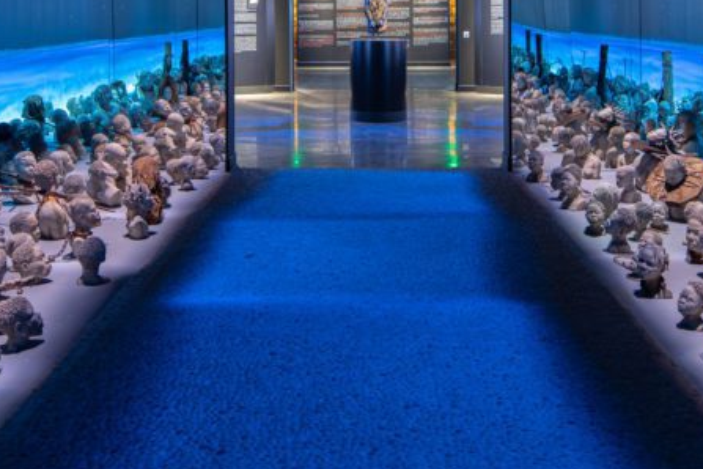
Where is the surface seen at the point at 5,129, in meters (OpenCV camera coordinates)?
(-2.62, -0.78, 8.26)

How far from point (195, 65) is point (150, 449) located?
7.65 meters

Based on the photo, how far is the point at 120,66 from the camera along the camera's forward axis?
1004 cm

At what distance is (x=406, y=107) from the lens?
14.1m

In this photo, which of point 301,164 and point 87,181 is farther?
point 301,164

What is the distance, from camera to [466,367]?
149 inches

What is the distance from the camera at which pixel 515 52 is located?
9.26 meters

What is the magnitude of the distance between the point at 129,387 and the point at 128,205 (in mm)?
2726

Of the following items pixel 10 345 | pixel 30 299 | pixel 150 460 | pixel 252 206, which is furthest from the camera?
pixel 252 206

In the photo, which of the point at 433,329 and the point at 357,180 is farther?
the point at 357,180

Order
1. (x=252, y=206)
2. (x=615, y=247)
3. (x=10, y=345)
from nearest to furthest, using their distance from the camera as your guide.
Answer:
(x=10, y=345), (x=615, y=247), (x=252, y=206)

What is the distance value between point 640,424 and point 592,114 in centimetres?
683

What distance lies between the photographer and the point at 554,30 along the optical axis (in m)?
9.43

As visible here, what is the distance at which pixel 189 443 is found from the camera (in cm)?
308

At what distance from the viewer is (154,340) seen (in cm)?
414

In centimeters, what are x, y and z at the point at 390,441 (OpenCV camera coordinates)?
(11, 60, 307)

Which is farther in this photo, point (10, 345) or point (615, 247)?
point (615, 247)

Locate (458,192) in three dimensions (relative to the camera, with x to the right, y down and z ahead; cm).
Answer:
(76, -29, 762)

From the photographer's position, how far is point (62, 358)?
12.9 feet

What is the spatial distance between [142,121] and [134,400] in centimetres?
677

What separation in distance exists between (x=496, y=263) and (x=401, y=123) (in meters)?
7.05

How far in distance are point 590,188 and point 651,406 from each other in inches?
188

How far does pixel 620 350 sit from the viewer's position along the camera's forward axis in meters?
3.96
